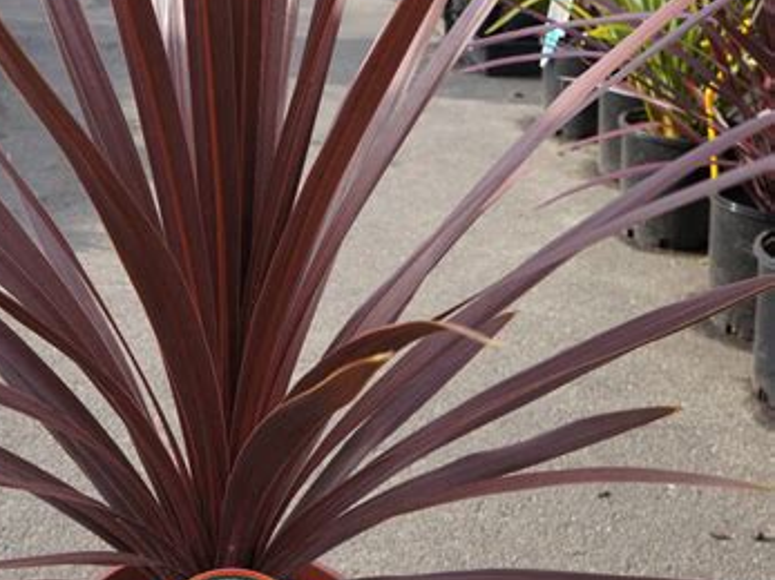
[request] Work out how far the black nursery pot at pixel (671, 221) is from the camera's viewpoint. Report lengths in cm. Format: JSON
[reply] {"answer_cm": 249.8}
